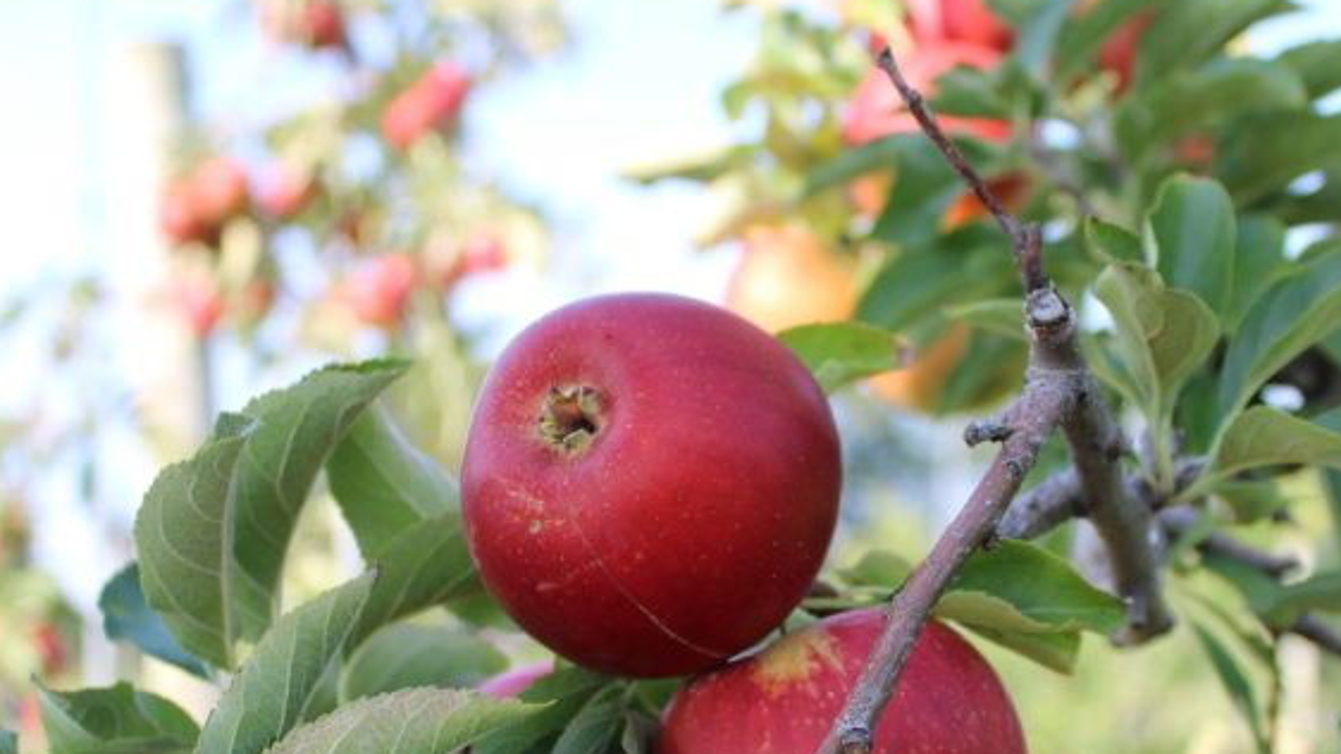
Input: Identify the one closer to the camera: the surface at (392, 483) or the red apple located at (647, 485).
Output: red apple located at (647, 485)
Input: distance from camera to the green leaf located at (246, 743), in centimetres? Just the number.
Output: 52.9
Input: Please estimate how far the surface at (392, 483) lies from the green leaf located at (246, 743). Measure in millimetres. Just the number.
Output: 130
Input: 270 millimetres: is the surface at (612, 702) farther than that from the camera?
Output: yes
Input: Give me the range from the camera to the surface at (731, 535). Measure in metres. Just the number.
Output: 0.562
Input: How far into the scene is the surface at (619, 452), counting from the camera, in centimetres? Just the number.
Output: 56.1
